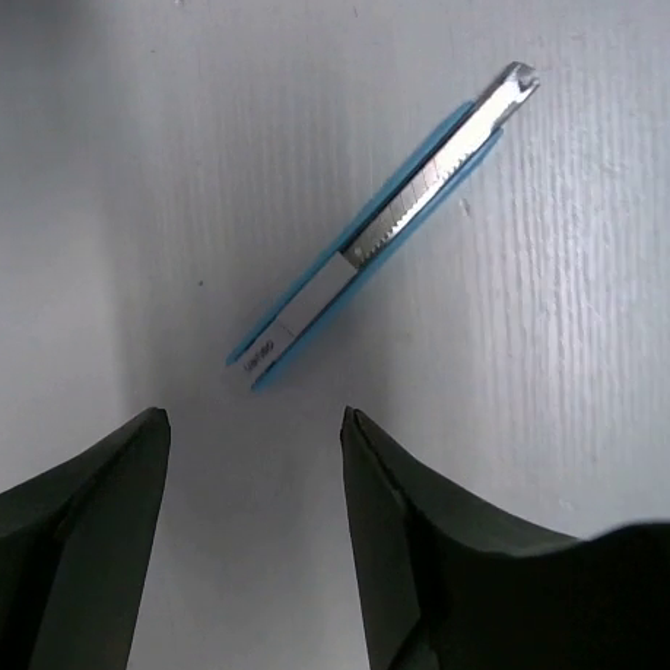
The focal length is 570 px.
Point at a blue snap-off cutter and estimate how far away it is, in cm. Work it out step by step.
Pixel: (464, 137)
Endpoints: (242, 374), (531, 68)
Span in the image = sqrt((531 - 242)^2 + (374 - 68)^2) = 421 px
Real span: about 13.9 cm
Depth = focal length * real span / span in the image = 570 * 13.9 / 421 = 18.8 cm
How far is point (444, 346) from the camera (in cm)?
20.3
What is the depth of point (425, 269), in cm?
19.9
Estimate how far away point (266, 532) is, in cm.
23.6
